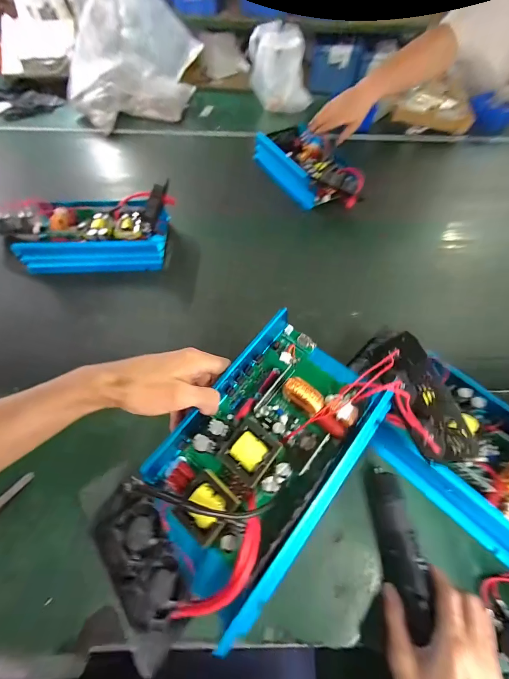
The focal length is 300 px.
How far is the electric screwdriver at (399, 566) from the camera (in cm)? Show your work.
Edges: (367, 464), (430, 641)
True size parallel to the image plane ≈ 21.8 cm
Apparent size = √((430 − 367)² + (641 − 464)²) = 188 px
Depth = focal length × true size ÷ apparent size = 300 × 21.8 ÷ 188 = 34.8 cm
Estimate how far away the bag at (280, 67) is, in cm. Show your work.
Edges: (272, 20), (284, 113)
True size parallel to the image plane ≈ 27.8 cm
Apparent size = √((284 − 272)² + (113 − 20)²) = 94 px
Depth = focal length × true size ÷ apparent size = 300 × 27.8 ÷ 94 = 88.7 cm
